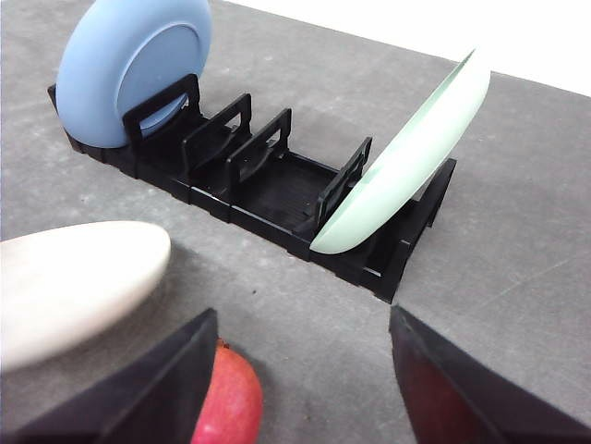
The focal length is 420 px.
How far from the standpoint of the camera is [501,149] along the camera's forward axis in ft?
1.69

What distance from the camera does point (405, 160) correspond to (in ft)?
0.81

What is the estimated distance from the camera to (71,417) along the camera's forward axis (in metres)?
0.07

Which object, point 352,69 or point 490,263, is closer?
point 490,263

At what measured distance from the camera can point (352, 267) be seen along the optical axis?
36.0 cm

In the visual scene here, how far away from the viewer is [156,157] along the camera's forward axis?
458 mm

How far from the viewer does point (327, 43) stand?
705 millimetres

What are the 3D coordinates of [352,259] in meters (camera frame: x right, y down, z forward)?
(0.042, 0.033, 0.360)

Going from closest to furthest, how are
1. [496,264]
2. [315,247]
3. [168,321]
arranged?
[315,247] → [168,321] → [496,264]

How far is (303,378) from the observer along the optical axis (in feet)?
1.03

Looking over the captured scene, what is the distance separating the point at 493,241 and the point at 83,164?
1.464 ft

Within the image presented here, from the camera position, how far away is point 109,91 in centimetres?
37.5

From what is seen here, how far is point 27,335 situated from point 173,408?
0.23 m

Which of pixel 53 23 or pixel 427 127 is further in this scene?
pixel 53 23

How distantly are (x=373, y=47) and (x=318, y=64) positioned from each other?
0.11 meters

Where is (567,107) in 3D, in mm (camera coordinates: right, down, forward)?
(369, -158, 586)

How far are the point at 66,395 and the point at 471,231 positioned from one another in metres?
0.38

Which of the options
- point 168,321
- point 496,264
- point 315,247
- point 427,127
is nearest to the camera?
point 427,127

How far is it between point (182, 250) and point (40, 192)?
176 mm

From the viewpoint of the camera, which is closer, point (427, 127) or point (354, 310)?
point (427, 127)

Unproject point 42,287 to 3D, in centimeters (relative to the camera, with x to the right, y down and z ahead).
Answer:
(-18.2, 4.6, 29.2)

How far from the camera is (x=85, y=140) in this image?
421mm

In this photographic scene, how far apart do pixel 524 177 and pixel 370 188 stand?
31.4 cm
